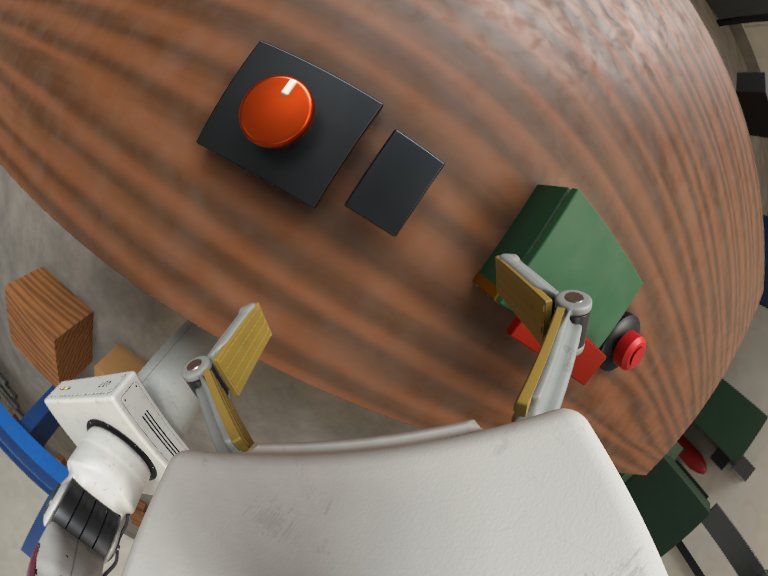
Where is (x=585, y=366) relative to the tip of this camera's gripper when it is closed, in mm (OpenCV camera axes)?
(205, 73, 66)

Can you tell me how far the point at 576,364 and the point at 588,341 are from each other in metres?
0.026

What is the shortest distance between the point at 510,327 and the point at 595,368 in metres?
0.135

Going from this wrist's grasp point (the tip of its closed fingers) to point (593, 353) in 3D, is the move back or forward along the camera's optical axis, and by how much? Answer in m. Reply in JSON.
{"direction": "forward", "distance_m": 0.062}

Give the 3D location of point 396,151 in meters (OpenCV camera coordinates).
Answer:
(0.009, -0.097, 0.193)

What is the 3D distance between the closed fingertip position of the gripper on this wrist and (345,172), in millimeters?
122

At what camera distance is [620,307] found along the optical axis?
0.809 feet

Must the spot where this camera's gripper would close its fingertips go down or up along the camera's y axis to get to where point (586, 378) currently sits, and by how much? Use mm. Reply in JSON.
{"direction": "down", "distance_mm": 89}

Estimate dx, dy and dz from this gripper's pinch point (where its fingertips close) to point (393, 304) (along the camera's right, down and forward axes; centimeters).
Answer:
(1.3, 1.0, 10.8)

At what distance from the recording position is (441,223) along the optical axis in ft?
0.846

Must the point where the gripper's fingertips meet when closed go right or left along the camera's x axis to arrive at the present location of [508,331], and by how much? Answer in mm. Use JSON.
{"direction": "right", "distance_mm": 102}

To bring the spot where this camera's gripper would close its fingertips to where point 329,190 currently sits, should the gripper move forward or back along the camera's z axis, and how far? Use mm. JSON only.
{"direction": "forward", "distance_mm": 64}

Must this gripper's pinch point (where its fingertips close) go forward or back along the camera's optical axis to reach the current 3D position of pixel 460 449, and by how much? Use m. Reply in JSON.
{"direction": "back", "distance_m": 0.127}

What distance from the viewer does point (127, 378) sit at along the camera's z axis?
33.3cm

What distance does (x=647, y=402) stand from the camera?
44.9 centimetres

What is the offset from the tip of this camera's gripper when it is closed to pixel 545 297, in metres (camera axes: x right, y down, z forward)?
(0.073, -0.001, -0.060)

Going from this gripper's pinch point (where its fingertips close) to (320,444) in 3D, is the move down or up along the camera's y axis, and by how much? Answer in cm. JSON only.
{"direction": "down", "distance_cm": 2.9}

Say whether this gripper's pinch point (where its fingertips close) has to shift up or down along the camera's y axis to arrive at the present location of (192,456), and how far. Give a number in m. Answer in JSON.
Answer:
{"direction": "down", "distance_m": 0.034}

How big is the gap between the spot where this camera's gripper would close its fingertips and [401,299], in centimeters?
10.9

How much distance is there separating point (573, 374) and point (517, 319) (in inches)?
4.18
